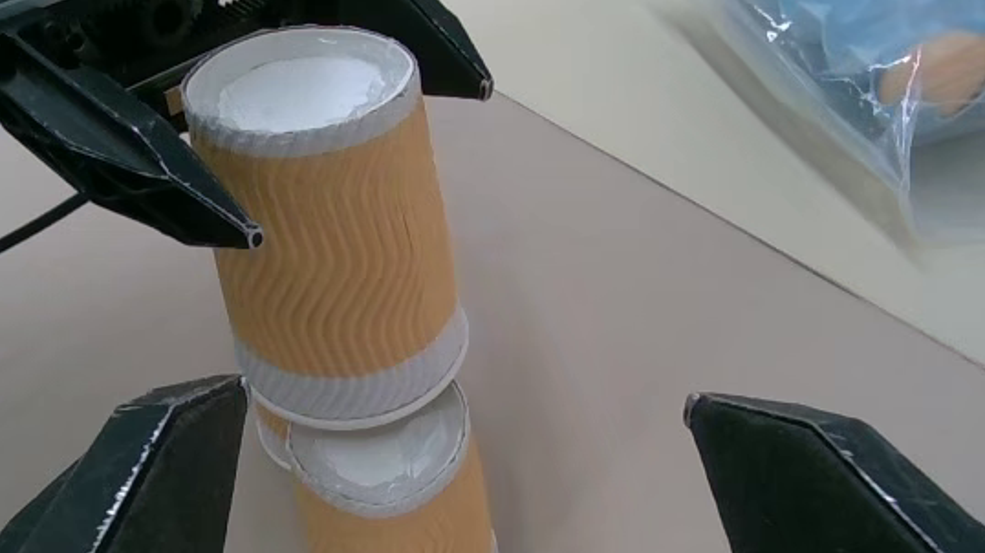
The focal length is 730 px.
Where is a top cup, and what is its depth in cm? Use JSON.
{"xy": [308, 123], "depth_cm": 14.7}
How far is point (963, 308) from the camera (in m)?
0.338
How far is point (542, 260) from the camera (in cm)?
37.5
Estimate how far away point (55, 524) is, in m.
0.061
